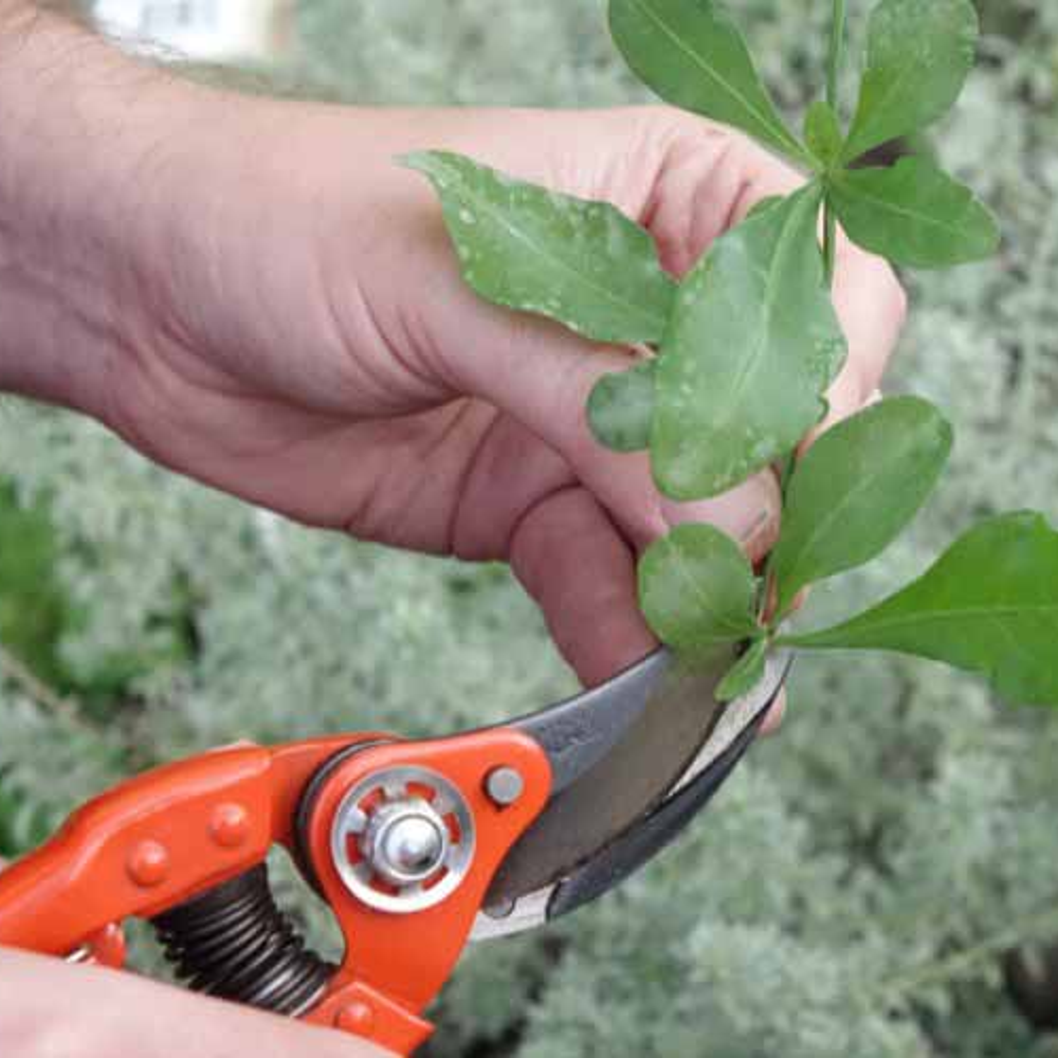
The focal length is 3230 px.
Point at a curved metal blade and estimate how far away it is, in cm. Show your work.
Position in the image: (625, 758)
Edges: (481, 919), (783, 659)
Apparent size = √((783 − 481)² + (919 − 659)²) = 399 px
True size ≈ 6.2 cm
Depth = focal length × true size / apparent size = 3230 × 6.2 / 399 = 50.2 cm
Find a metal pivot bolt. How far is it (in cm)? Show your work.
Position in the image: (403, 838)
Edges: (365, 902), (441, 775)
Apparent size = √((441 − 365)² + (902 − 775)²) = 148 px
True size ≈ 2.2 cm
Depth = focal length × true size / apparent size = 3230 × 2.2 / 148 = 48.0 cm
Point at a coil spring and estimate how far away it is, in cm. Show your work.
Position in the image: (242, 949)
Edges: (172, 908), (322, 993)
Apparent size = √((322 − 172)² + (993 − 908)²) = 172 px
True size ≈ 2.6 cm
Depth = focal length × true size / apparent size = 3230 × 2.6 / 172 = 48.8 cm
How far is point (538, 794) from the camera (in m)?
0.501
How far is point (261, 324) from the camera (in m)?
0.548
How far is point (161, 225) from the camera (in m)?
0.558
